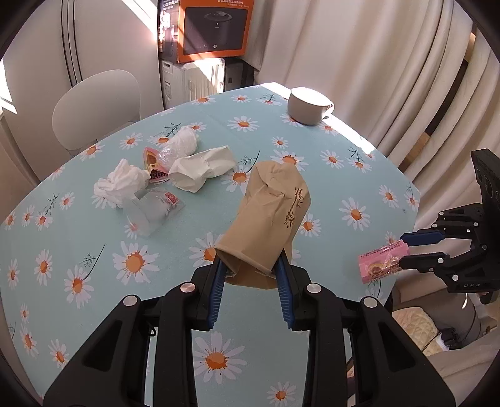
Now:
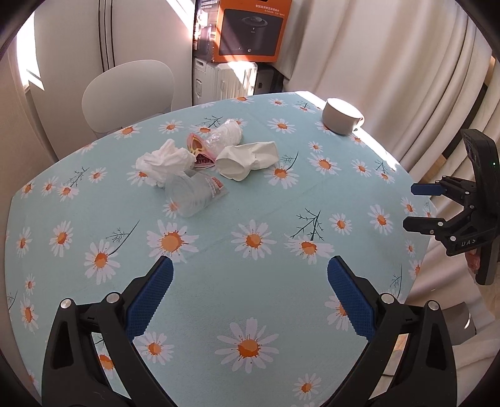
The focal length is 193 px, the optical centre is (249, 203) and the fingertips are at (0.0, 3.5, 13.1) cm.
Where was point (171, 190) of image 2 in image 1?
[128, 212]
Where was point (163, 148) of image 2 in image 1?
[117, 169]
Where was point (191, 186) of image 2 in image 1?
[142, 209]
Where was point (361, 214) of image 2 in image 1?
[332, 211]
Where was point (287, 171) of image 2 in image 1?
[247, 174]
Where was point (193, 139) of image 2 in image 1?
[147, 154]
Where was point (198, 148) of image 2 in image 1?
[152, 163]
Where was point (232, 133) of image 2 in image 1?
[186, 142]
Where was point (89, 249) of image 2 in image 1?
[67, 276]
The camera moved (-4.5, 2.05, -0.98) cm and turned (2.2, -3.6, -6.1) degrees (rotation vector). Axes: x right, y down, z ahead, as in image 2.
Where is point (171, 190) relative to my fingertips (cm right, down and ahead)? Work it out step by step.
In image 1: (128, 212)
Lens distortion: too large to triangulate
Estimated depth ≈ 23.7 cm
Right of the camera ≈ -10.1 cm
Down from the camera ≈ -1.7 cm
From the fingertips = (right, down, depth) - fingertips = (-10.1, -1.7, 23.7) - (0.0, 3.5, 13.1) = (-10.1, -5.2, 10.6) cm
Would the fingertips close on that exact spot? no
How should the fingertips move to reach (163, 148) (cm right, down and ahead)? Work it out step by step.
In image 1: (117, 169)
Lens distortion: too large to triangulate
Estimated depth ≈ 24.4 cm
Right of the camera ≈ -12.1 cm
Down from the camera ≈ -7.8 cm
From the fingertips = (right, down, depth) - fingertips = (-12.1, -7.8, 24.4) - (0.0, 3.5, 13.1) = (-12.1, -11.3, 11.3) cm
Would the fingertips close on that exact spot? no
